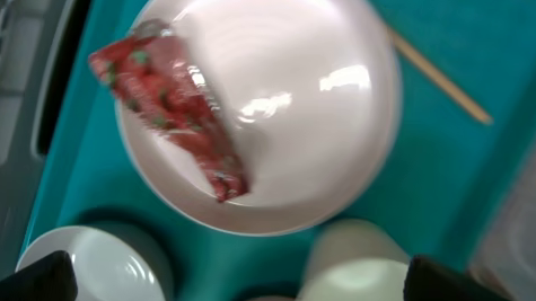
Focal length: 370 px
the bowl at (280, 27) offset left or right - 27 millimeters right
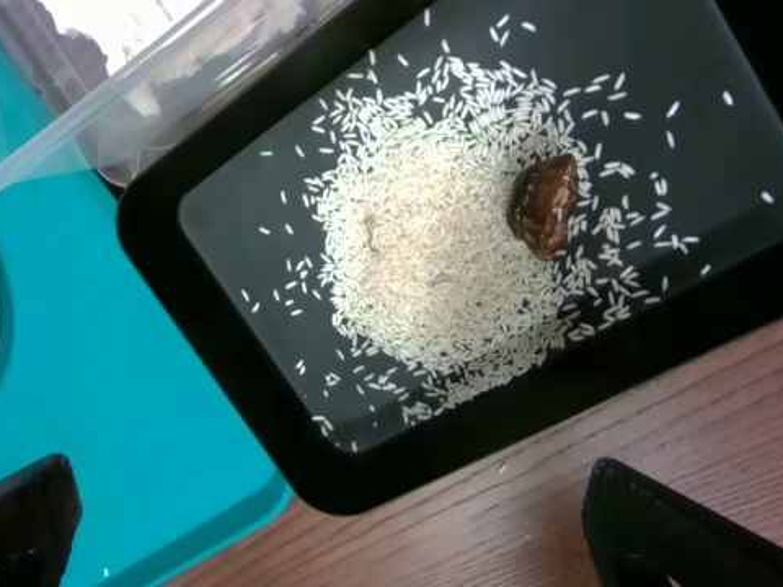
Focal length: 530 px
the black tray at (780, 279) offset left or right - 184 millimeters right
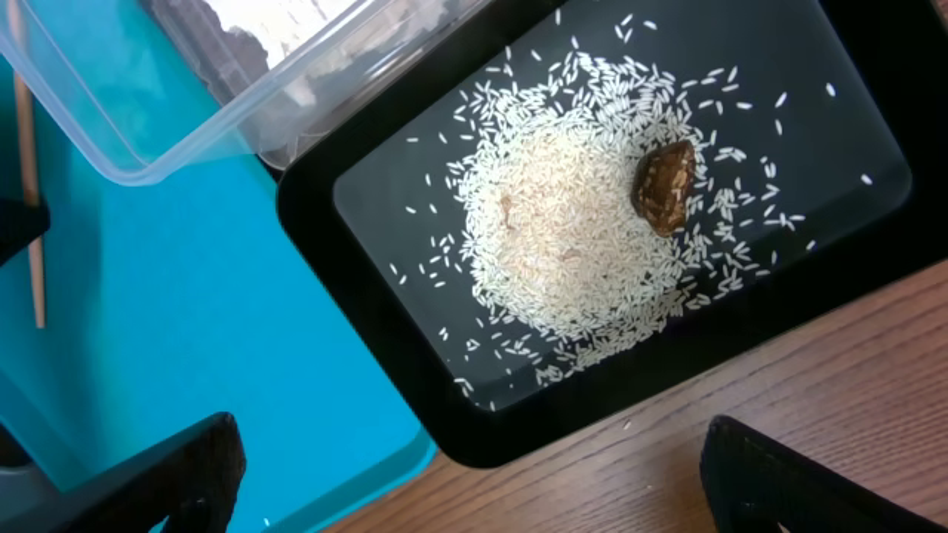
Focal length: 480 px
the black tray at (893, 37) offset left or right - 170 millimeters right
